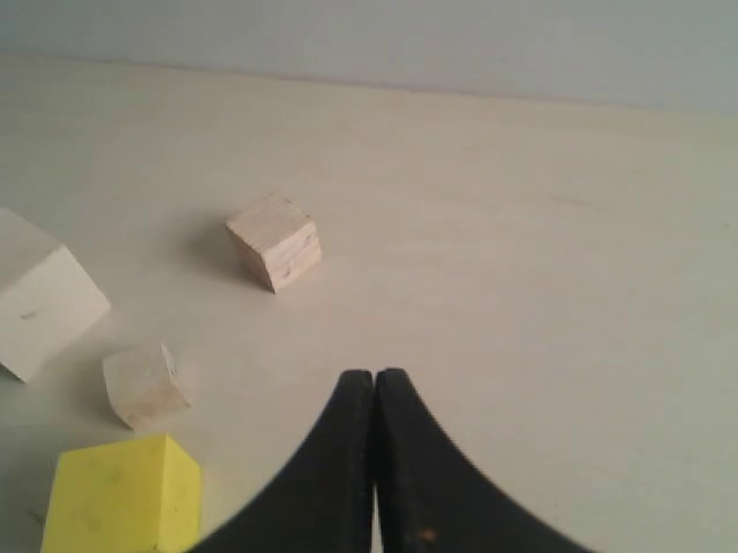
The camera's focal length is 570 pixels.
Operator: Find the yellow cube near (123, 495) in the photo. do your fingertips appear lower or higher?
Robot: The fingertips are higher in the photo.
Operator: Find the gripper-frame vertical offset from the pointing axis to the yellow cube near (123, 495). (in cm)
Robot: The gripper's vertical error to the yellow cube near (123, 495), expressed in its own frame, is 15.0 cm down.
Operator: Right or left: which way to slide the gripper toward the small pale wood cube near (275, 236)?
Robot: It's left for the small pale wood cube near (275, 236).
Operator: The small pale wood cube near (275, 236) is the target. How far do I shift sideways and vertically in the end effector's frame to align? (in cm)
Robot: The alignment correction needed for the small pale wood cube near (275, 236) in the gripper's frame is 6.7 cm to the left and 6.2 cm down.
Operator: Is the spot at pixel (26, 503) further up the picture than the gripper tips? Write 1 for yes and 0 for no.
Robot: 0.
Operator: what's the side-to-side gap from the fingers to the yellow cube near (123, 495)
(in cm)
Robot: That's 12.7 cm to the left.
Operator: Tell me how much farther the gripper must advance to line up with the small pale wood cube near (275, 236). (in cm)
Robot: Around 30.1 cm to go.
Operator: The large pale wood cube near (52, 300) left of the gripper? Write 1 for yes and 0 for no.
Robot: 1
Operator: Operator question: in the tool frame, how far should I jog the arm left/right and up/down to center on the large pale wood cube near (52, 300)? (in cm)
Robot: The in-plane displacement from the gripper axis to the large pale wood cube near (52, 300) amounts to 21.5 cm to the left and 9.4 cm down.
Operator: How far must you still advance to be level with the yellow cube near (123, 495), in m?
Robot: That'd be 0.138 m.
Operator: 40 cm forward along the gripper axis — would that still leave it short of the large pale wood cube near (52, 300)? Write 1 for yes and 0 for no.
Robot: 0
